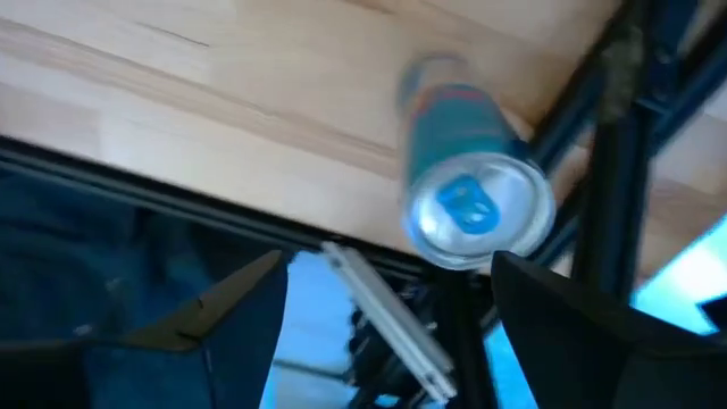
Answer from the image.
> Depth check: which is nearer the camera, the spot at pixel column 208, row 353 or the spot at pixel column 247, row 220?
The spot at pixel column 208, row 353 is closer.
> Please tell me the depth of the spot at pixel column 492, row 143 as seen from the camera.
Depth: 5.7 inches.
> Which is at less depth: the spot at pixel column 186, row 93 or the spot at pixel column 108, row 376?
Pretty sure it's the spot at pixel column 108, row 376.
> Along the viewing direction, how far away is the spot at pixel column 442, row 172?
Its depth is about 5.8 inches.
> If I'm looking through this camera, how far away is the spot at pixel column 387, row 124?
Looks like 10.3 inches.
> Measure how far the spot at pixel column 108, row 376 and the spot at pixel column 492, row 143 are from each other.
Roughly 5.4 inches.
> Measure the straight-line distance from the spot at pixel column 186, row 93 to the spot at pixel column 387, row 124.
About 5.8 inches.
